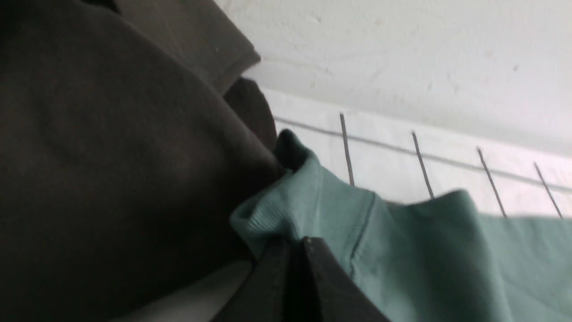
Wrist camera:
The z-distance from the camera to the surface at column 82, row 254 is ten centimetres.
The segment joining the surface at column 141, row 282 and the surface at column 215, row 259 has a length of two centimetres.
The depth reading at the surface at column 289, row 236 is eleven centimetres.
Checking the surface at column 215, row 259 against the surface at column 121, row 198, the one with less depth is the surface at column 121, row 198.
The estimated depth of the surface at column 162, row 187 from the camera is eleven centimetres.
